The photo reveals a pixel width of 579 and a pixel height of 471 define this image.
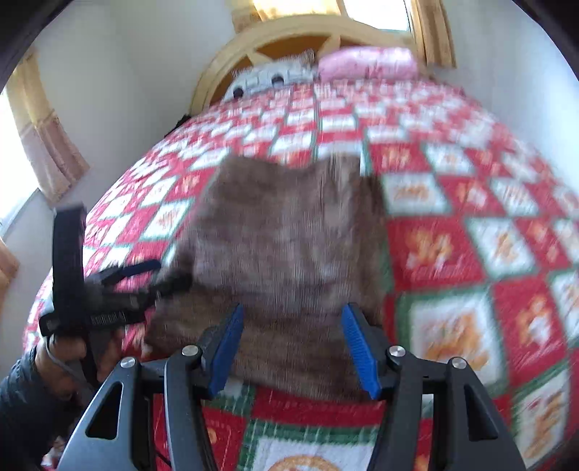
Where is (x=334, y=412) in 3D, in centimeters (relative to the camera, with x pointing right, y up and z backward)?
(2.7, -9.9, -10.8)

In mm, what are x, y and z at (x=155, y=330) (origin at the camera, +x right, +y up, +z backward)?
(-119, -71, -161)

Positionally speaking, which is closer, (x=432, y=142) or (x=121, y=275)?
(x=121, y=275)

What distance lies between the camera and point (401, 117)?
0.42 metres

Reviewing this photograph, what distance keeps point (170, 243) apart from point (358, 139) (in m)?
0.36

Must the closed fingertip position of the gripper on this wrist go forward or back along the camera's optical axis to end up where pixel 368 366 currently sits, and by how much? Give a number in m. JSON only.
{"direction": "back", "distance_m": 0.059}

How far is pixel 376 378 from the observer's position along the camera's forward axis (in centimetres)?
6.4

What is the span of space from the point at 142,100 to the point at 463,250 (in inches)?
94.93

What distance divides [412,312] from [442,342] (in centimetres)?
3.3

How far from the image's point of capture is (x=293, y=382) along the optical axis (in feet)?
0.41

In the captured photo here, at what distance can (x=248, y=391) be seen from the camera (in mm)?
129

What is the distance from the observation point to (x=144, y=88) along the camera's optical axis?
51.95 inches

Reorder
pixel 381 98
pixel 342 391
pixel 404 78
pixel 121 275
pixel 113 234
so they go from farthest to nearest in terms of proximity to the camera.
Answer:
pixel 404 78, pixel 381 98, pixel 113 234, pixel 121 275, pixel 342 391

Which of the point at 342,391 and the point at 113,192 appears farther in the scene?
the point at 113,192

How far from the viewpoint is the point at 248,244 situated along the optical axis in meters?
0.20

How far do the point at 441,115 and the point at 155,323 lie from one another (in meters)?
0.72

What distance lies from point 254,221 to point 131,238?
0.28m

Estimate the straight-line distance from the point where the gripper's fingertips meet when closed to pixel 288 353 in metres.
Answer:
0.04

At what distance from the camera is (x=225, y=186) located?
0.791ft

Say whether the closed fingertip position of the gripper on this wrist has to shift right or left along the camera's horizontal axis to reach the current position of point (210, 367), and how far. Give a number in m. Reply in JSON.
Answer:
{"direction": "left", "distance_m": 0.030}

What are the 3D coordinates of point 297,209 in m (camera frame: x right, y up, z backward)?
(0.006, 0.039, -0.214)

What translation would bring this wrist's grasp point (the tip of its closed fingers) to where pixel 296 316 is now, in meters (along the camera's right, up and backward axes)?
(0.003, -0.011, -0.025)

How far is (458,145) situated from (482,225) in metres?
0.24

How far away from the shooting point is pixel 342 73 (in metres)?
0.88

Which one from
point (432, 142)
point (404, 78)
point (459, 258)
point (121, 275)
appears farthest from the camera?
point (404, 78)

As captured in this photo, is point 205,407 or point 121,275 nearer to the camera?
point 205,407

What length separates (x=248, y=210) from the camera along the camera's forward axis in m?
0.23
